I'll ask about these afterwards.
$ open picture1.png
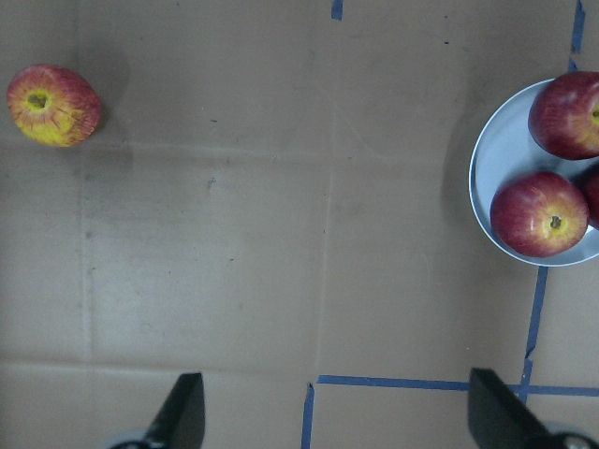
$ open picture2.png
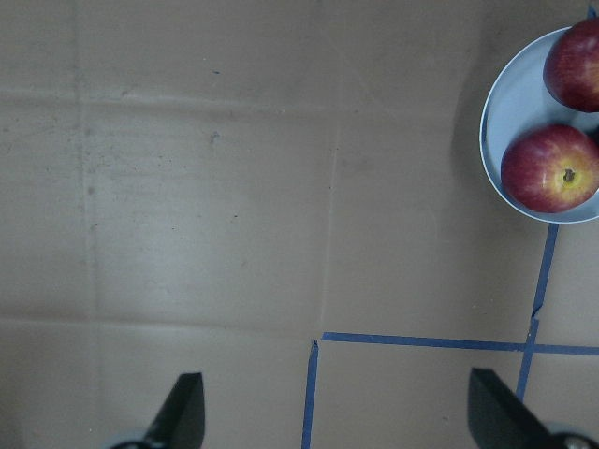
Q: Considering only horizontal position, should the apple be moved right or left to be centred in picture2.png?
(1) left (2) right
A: 1
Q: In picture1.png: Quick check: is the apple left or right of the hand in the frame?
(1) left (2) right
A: 1
